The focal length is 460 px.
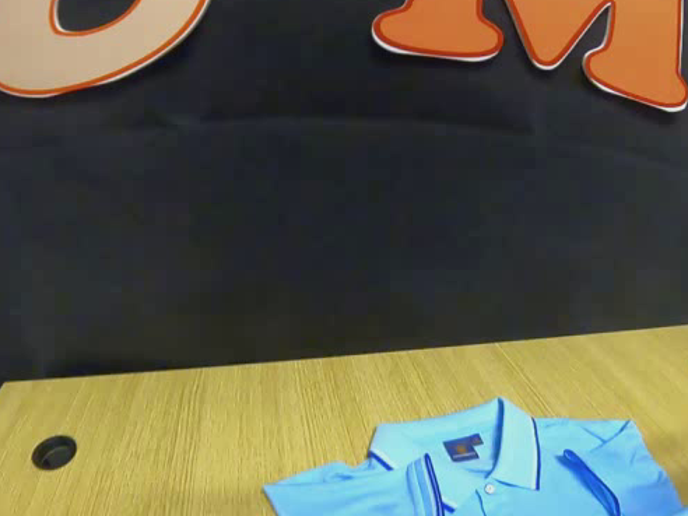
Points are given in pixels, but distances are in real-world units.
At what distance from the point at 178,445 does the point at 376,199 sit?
1.150 ft

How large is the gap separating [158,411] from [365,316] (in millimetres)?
274

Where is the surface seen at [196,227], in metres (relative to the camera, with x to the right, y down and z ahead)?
(-0.151, -0.041, 0.446)

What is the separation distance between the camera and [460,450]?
1.218 feet

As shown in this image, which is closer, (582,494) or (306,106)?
(582,494)

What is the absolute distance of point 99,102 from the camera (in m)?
0.369

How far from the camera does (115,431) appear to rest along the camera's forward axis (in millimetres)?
406

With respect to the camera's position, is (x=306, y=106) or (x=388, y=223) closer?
(x=306, y=106)

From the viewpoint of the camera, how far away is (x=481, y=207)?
0.481 m

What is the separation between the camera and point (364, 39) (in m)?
0.380

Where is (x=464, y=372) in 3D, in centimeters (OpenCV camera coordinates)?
(14.9, 15.6, 51.7)

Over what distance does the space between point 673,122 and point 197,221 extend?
0.565 meters

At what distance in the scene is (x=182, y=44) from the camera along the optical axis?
1.182ft

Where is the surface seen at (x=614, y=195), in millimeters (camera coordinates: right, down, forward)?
(332, -108, 486)

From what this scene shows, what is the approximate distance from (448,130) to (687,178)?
32.1cm

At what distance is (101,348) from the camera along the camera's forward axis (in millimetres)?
491

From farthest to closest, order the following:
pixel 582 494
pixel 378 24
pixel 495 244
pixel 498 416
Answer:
pixel 495 244 > pixel 498 416 > pixel 378 24 > pixel 582 494

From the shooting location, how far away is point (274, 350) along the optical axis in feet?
1.737

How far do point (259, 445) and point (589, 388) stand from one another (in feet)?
1.320

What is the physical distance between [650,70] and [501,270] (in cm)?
34.9

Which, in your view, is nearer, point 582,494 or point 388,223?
point 582,494

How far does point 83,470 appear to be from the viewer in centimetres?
34.3

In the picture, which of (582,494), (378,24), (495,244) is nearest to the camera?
(582,494)
